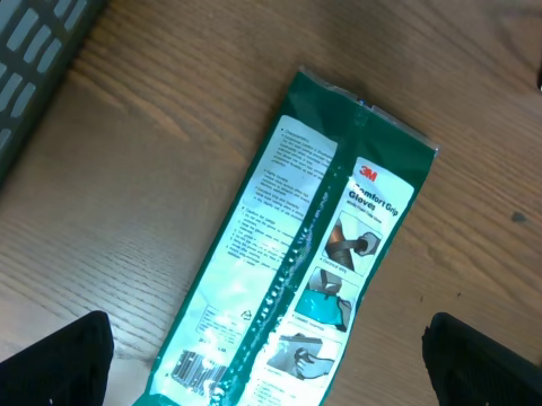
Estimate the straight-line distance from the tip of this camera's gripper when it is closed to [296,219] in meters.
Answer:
0.189

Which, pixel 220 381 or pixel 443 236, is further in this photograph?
pixel 443 236

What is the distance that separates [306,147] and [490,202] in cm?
20.3

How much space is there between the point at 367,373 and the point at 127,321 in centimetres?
22.1

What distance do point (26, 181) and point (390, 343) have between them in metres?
0.351

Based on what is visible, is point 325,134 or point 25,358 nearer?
point 25,358

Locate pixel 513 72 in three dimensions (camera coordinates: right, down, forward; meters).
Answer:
(0.239, -0.129, 0.362)

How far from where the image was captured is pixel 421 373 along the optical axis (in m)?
0.345

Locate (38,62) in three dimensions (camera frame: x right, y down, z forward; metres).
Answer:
(-0.157, -0.095, 0.244)

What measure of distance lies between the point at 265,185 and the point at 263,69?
11.5 cm

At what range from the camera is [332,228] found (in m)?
0.286

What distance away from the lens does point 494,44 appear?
0.360m

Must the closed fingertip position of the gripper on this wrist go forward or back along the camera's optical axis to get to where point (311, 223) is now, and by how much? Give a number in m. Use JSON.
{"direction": "forward", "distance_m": 0.188}

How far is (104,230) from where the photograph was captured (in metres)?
0.308

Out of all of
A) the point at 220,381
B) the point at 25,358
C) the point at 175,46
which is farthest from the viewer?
the point at 175,46

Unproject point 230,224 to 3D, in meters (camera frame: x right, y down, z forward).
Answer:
(-0.031, 0.017, 0.282)

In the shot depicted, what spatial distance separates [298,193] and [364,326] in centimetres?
14.8

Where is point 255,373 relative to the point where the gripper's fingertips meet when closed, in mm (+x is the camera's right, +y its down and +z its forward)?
(-10, 98, 187)

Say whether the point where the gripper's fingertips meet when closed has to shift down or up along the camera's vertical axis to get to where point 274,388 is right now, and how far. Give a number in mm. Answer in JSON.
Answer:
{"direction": "down", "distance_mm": 111}

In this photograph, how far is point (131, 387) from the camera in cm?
31.0

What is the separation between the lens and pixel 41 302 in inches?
11.85

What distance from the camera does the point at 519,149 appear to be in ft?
1.187

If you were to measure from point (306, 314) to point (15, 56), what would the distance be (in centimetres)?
26.0

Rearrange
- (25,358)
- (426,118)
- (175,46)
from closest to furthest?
(25,358) → (175,46) → (426,118)

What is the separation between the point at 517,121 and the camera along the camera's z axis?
362 mm

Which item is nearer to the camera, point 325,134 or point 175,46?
point 325,134

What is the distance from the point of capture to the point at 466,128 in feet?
1.163
